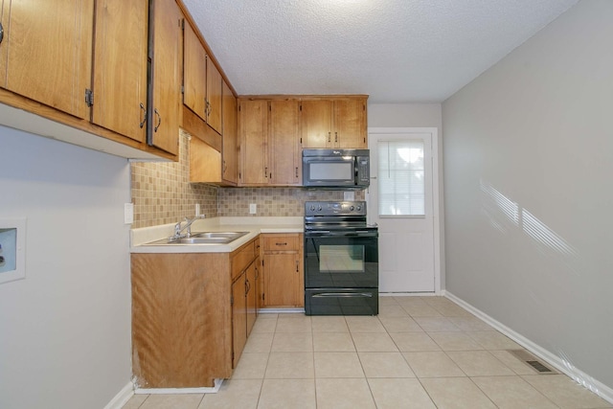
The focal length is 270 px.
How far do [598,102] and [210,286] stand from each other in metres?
2.47

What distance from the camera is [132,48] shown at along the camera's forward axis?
120 cm

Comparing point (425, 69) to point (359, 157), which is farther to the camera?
point (359, 157)

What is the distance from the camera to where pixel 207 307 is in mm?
1587

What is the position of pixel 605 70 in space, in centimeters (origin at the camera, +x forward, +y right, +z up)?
(151, 166, 75)

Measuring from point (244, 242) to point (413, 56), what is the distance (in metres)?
2.04

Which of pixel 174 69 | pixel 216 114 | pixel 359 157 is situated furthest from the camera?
pixel 359 157

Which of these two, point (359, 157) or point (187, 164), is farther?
point (359, 157)

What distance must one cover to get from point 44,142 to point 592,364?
3.04 meters

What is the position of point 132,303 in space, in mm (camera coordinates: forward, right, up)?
(1594, -1020, -579)

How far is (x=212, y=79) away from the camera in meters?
2.20

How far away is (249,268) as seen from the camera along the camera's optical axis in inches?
87.3

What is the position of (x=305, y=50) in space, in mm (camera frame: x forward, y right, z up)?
(2135, -11, 1212)

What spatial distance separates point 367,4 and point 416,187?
7.14ft

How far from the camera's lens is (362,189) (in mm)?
3244

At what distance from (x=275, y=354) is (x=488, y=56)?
2.94 metres

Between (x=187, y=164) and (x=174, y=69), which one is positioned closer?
(x=174, y=69)

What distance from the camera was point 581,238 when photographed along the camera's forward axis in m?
1.65

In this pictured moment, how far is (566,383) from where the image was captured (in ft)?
5.41

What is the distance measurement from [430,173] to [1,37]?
3.48 meters

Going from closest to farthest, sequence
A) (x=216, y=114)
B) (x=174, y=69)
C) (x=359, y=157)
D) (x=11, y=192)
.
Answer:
(x=11, y=192)
(x=174, y=69)
(x=216, y=114)
(x=359, y=157)

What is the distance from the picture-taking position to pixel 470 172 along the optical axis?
108 inches

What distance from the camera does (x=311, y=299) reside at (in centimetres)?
271
